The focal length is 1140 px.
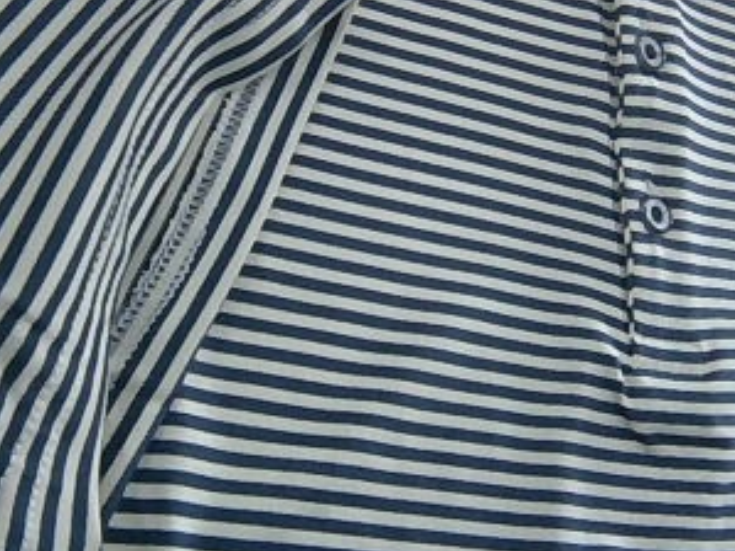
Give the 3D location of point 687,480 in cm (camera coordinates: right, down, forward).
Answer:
(8.8, 5.7, 31.8)

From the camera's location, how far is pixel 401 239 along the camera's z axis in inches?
11.54

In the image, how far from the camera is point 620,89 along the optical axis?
1.094ft

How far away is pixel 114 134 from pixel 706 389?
0.182 metres

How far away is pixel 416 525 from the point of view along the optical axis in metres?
0.276

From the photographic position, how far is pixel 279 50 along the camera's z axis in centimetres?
28.6

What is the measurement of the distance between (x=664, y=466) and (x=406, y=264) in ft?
0.306

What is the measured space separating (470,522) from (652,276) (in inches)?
3.66

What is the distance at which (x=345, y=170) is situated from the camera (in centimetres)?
29.0

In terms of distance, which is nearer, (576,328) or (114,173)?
(114,173)

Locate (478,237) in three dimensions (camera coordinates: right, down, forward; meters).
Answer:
(0.029, -0.010, 0.304)

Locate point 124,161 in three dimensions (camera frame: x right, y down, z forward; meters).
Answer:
(-0.055, -0.026, 0.256)

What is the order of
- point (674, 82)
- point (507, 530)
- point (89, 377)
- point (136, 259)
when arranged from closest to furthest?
point (89, 377) → point (136, 259) → point (507, 530) → point (674, 82)

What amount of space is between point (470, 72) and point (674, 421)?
11.3cm

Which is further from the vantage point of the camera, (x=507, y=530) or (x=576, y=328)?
(x=576, y=328)

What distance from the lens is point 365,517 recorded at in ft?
0.886

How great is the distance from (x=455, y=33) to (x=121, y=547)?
0.538 feet

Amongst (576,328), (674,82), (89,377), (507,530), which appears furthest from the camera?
(674,82)

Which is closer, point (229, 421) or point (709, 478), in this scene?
point (229, 421)

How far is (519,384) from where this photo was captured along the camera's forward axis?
299 millimetres

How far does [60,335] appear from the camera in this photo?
0.768 feet

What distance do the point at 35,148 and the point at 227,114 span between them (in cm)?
5.2

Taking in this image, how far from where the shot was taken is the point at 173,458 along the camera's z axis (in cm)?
25.2
